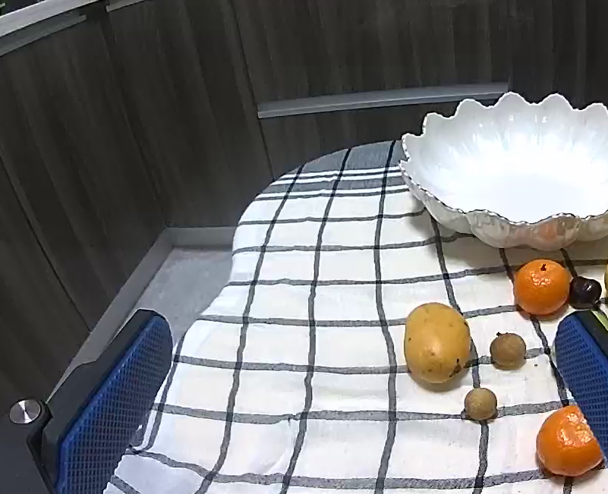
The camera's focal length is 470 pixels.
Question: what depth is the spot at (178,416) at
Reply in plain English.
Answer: Maybe 0.343 m.

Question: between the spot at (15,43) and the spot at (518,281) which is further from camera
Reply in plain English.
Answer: It would be the spot at (15,43).

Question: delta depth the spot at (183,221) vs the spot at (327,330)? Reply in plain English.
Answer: Something like 0.968 m.

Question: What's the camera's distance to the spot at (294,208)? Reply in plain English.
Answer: That's 0.566 m.

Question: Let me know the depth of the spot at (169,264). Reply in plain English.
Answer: I'd say 1.384 m.

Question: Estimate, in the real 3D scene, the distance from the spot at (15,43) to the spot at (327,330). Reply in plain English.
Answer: About 0.876 m, straight-line.

